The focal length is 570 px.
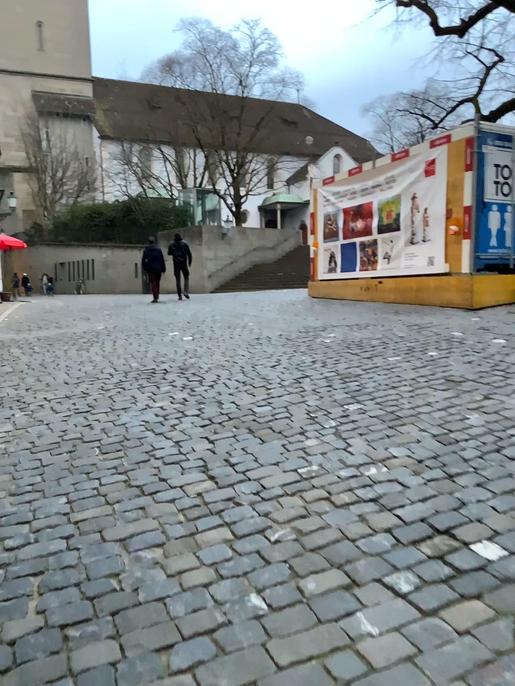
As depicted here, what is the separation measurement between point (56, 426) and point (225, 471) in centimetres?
161

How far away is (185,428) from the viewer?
3979 millimetres

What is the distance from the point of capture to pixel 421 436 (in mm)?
3553

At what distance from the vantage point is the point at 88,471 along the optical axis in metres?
3.27

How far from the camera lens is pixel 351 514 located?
2.64m

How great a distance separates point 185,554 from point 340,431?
5.37 feet

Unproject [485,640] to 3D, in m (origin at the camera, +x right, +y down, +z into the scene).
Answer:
(0.73, 0.97, 1.80)

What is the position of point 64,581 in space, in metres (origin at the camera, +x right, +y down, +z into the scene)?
(-0.74, 0.95, 2.20)

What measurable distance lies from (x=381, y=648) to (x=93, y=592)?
1056 millimetres

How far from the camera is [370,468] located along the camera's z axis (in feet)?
10.3

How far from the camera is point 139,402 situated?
467cm

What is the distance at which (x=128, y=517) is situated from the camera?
8.84ft

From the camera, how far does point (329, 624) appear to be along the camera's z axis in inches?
75.2

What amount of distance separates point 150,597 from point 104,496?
0.95 meters

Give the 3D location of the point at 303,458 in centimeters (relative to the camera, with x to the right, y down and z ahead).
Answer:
(27, 72, 333)

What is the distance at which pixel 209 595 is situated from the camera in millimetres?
2084

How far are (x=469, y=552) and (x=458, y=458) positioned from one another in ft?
3.18
